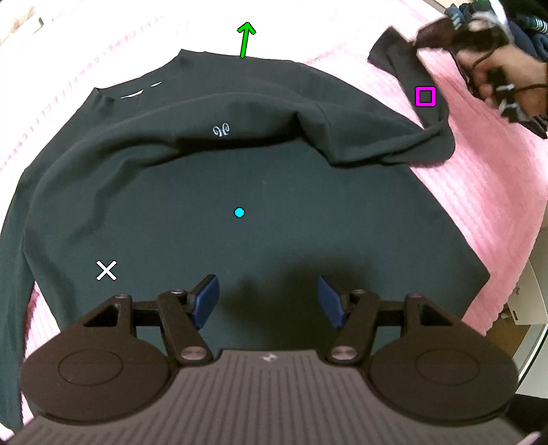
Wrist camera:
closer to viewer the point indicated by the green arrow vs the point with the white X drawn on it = point with the white X drawn on it
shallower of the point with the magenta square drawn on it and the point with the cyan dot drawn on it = point with the cyan dot drawn on it
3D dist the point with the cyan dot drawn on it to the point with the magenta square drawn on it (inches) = 13.5
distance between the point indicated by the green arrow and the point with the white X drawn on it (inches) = 17.9
